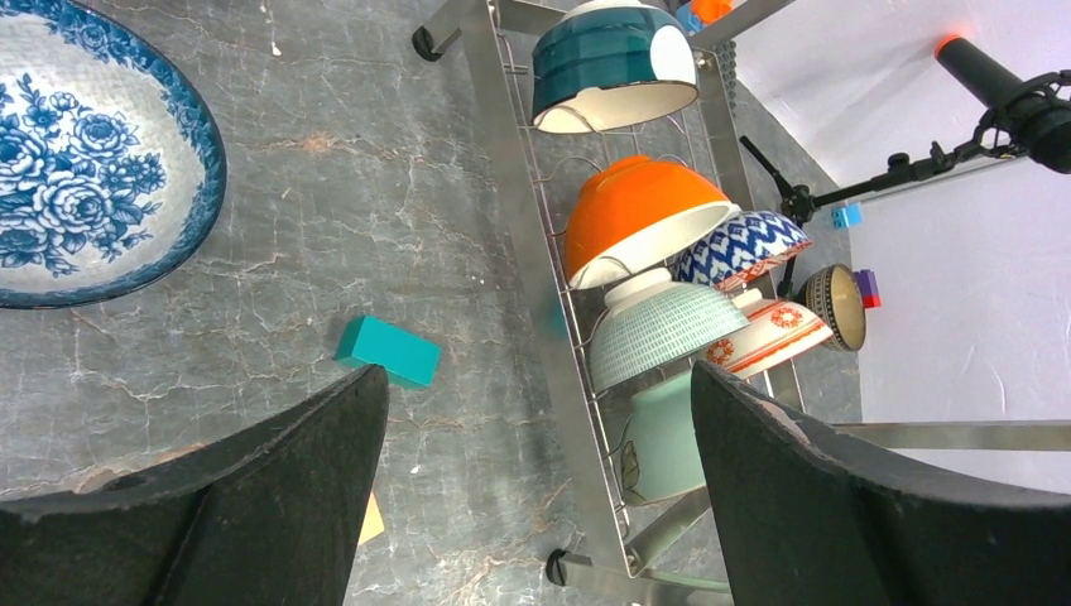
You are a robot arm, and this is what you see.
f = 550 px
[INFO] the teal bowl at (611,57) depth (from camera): 12 inches.
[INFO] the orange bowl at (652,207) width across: 4 inches.
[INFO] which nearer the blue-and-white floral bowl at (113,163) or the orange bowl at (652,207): The blue-and-white floral bowl.
